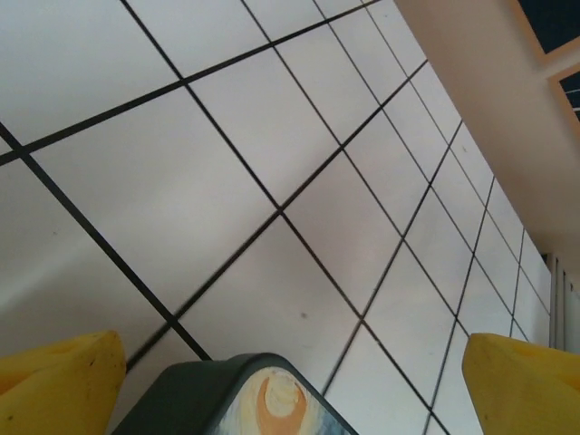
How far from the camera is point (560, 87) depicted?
492 mm

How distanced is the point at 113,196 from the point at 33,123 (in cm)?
4.6

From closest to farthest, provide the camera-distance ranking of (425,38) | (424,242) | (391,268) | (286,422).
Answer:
1. (286,422)
2. (391,268)
3. (424,242)
4. (425,38)

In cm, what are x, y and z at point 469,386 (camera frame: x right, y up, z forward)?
(4.7, -4.3, 9.2)

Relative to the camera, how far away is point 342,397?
227 millimetres

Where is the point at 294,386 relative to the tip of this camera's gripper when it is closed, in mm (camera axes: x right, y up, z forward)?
(1, -21, 23)

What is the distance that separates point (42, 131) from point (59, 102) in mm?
18

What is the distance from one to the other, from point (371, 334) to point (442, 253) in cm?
15.0

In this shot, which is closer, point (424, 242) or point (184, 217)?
point (184, 217)

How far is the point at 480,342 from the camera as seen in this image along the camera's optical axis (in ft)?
0.287

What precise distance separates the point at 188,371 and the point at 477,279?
359 millimetres

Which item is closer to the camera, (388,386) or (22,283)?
(22,283)

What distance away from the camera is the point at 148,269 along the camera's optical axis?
6.81 inches

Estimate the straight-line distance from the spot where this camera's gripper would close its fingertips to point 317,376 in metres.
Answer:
0.142

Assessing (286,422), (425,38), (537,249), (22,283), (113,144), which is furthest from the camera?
(537,249)

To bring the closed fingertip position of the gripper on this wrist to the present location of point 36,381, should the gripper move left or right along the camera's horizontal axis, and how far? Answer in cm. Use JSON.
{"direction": "left", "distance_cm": 4.8}

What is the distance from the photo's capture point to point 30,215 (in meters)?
0.148

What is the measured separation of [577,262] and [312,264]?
60.2 centimetres

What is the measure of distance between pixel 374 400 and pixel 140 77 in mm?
253

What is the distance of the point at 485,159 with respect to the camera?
1.749 ft

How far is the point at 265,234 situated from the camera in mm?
225

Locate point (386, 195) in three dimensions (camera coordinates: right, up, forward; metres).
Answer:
(0.090, 0.022, 0.329)

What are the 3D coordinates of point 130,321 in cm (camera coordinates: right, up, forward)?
(-7.1, -4.6, 16.1)

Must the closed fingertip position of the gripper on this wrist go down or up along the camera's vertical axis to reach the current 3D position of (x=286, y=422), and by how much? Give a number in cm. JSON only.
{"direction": "down", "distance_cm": 3.0}

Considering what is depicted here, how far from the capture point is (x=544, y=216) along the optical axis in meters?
0.589

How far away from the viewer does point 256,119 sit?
24.9 centimetres

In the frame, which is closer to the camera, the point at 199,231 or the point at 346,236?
the point at 199,231
